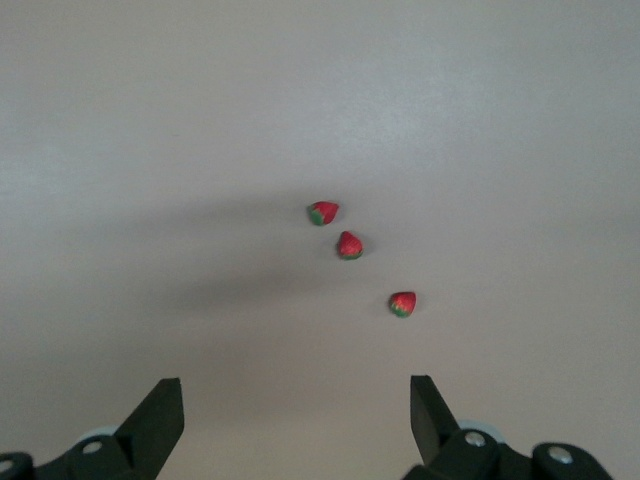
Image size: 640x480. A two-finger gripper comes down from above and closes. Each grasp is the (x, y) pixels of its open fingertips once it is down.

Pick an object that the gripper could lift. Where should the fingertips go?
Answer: [[330, 250], [368, 241]]

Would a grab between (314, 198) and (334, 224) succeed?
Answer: Yes

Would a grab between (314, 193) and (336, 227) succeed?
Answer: Yes

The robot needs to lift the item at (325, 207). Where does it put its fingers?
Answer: [[306, 198], [337, 227]]

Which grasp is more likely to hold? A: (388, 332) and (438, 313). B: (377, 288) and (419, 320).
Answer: B

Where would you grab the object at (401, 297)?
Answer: [[374, 305], [429, 300]]

